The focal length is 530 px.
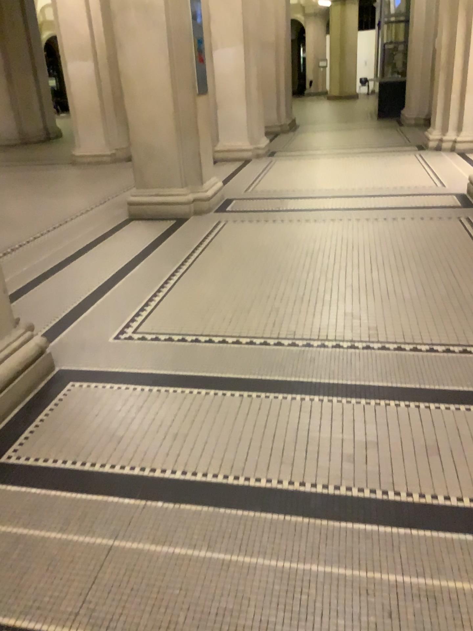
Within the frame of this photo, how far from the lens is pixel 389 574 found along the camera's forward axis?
4.92 feet

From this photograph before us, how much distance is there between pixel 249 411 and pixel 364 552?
2.70ft

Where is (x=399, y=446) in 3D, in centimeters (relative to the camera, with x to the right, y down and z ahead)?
(62, 52, 200)

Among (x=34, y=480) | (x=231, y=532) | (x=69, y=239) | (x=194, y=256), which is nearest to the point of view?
(x=231, y=532)

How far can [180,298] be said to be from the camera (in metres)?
3.48

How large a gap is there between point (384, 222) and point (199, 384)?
119 inches

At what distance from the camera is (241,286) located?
3611mm

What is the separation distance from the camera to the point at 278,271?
151 inches

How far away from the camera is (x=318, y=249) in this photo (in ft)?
14.0

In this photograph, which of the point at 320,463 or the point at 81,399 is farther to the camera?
the point at 81,399

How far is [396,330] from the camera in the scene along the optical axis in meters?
2.90

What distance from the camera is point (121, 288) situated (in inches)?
146

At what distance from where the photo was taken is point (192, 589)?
1.49 meters

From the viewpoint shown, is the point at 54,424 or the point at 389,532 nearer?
the point at 389,532

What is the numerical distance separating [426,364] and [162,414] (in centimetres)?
127

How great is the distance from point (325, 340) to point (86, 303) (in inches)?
64.2

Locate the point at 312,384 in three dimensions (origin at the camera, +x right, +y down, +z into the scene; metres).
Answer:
(0.36, 0.35, 2.44)

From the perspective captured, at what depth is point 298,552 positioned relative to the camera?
1589 mm

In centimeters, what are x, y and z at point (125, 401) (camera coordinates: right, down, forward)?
(-50, 42, 240)

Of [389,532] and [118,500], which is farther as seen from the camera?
[118,500]

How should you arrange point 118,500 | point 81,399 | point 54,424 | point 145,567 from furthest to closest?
point 81,399, point 54,424, point 118,500, point 145,567

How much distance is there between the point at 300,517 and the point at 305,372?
0.92 m

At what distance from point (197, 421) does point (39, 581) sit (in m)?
0.86
